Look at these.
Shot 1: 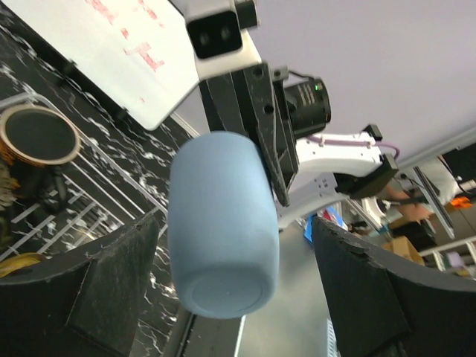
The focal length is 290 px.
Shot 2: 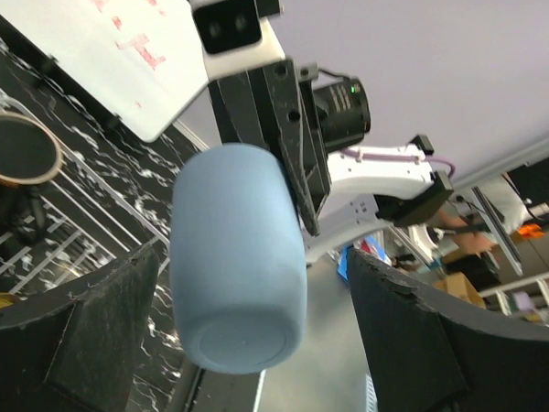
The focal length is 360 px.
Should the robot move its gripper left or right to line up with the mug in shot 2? left
